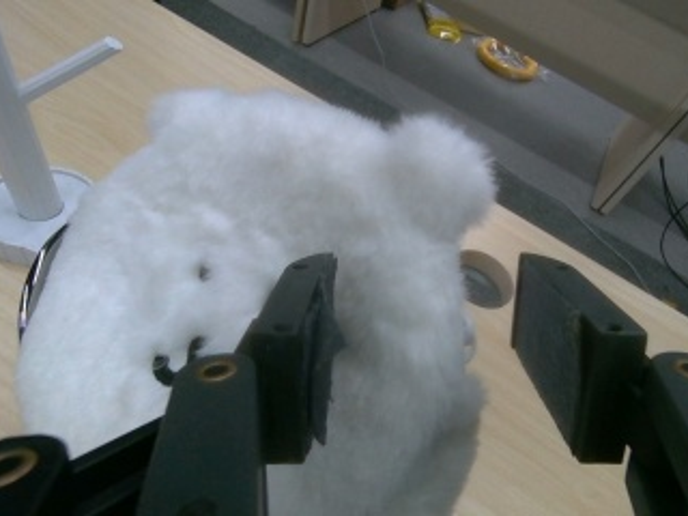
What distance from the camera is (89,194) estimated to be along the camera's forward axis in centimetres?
15.7

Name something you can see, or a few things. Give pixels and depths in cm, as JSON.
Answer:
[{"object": "white fluffy plush", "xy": [233, 207], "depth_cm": 13.4}]

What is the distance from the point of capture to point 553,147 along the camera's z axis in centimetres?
168.3

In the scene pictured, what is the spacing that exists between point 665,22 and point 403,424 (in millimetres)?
1408

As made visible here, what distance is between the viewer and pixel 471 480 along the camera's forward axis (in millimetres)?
231

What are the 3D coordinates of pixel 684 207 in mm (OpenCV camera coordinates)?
(1220, -181, 1568)

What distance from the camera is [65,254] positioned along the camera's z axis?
154 mm

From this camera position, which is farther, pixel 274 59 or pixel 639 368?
pixel 274 59

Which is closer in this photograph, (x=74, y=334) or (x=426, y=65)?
(x=74, y=334)

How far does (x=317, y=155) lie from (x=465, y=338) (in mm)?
58

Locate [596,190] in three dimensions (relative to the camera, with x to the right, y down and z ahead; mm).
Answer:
(872, -234, 1539)

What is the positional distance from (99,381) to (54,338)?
0.081 ft

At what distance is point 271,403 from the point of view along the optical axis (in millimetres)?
69

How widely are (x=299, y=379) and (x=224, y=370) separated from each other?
11 mm

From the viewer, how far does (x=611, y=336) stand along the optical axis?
0.07 m

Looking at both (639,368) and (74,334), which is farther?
(74,334)

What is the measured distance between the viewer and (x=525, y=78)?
196.4 cm

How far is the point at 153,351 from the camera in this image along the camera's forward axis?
0.420 ft
